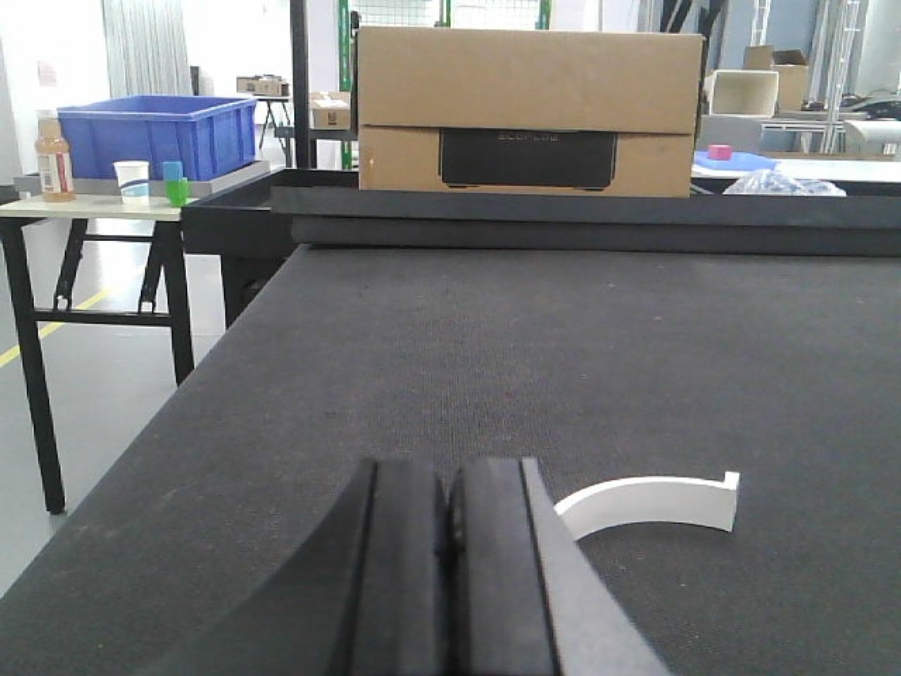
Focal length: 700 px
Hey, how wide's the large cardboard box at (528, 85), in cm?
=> 21.0 centimeters
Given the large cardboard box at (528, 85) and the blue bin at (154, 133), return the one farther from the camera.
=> the blue bin
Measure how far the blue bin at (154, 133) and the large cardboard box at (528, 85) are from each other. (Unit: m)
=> 0.837 meters
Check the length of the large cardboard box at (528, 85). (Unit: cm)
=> 44.9 centimeters
